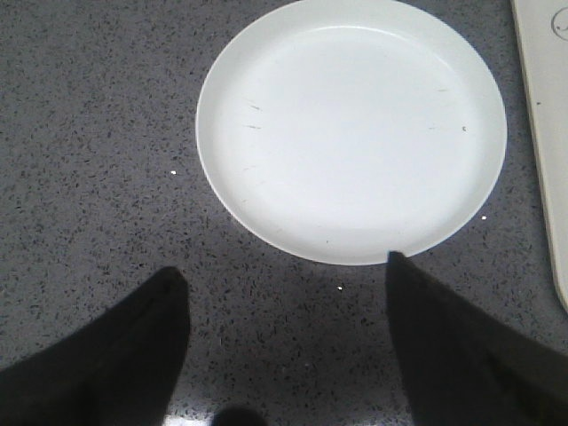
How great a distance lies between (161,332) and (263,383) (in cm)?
15.4

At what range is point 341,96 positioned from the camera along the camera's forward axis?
0.29 meters

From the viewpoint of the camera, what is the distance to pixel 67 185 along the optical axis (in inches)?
10.91

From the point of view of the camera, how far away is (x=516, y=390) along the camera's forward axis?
0.219ft

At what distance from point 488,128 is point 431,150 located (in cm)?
3.5

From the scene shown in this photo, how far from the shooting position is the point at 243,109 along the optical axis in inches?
11.34

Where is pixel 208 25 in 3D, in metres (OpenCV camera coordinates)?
(-0.056, -0.123, 0.319)

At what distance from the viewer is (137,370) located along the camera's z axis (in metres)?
0.08

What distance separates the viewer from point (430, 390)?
92 mm

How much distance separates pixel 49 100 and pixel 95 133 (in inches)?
1.78

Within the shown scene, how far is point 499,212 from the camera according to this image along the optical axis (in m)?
0.26

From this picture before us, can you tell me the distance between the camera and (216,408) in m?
0.23

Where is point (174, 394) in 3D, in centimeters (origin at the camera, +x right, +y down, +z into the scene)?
(-5.7, 10.4, 22.8)

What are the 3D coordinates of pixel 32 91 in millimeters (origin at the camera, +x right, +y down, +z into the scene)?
(-175, -70, 305)

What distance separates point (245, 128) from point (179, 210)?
6.8 centimetres

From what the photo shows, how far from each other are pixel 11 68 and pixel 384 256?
28.8cm

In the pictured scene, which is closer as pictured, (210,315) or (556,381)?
(556,381)

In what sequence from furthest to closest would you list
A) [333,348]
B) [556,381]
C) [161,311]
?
[333,348]
[161,311]
[556,381]

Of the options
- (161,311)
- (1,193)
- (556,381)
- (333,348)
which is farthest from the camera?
(1,193)

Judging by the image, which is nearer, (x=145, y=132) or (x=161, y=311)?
(x=161, y=311)

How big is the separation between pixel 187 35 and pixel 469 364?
297 mm

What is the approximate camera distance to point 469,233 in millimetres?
254

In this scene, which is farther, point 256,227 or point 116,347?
point 256,227
